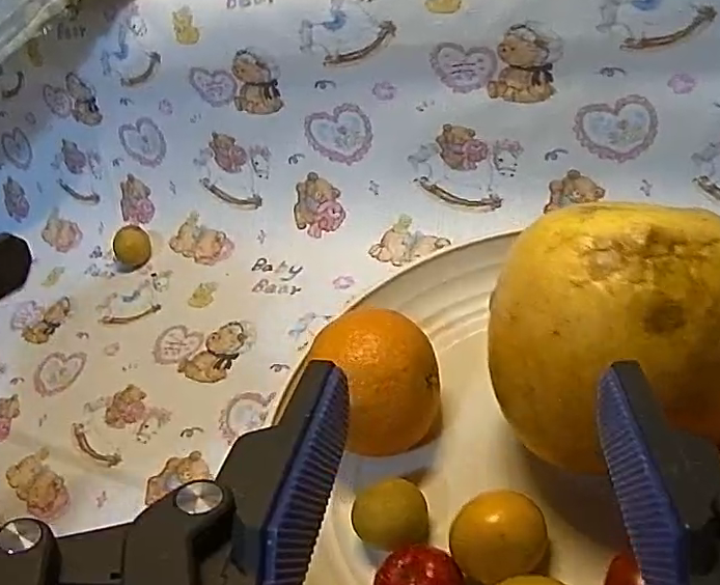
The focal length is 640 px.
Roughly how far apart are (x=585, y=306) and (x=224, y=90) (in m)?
0.231

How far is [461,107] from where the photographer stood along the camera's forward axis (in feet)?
0.883

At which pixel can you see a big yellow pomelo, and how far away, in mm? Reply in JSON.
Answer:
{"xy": [631, 310], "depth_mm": 140}

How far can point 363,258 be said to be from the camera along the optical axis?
315mm

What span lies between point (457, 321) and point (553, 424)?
10.4 cm

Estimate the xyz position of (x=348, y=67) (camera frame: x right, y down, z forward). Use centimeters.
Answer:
(-0.7, -10.0, 27.5)

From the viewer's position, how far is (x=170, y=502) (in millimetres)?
82

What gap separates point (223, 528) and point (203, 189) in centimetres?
30.1

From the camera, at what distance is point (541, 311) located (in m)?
0.155

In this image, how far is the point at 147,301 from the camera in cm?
33.6

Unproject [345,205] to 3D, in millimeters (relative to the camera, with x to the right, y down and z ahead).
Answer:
(-7, -44, 325)

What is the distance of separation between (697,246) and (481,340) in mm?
114

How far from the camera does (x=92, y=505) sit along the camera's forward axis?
241mm

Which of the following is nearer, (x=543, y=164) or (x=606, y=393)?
(x=606, y=393)

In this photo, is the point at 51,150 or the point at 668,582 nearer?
the point at 668,582

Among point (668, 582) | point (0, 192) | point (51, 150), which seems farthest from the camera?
point (0, 192)

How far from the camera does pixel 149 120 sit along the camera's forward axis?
1.124ft

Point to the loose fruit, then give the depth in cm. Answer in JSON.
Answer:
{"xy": [131, 246], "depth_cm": 35.4}

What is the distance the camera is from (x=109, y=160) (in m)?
0.376
